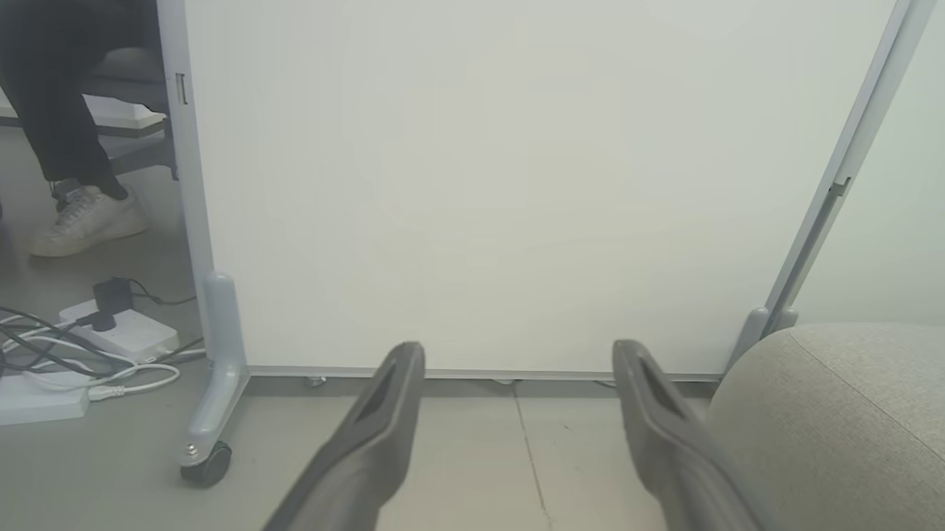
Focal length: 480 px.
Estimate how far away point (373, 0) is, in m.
0.533
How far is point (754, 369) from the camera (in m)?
0.620
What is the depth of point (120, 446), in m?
0.656
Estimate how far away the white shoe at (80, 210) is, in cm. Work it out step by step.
True span ~ 14.1 cm
Opposite edges: (74, 191), (92, 246)
Apparent span = sqrt((92 - 74)**2 + (246 - 191)**2) = 58 px
Distance from the camera = focal length * true span / apparent span = 480 * 14.1 / 58 = 116.7 cm
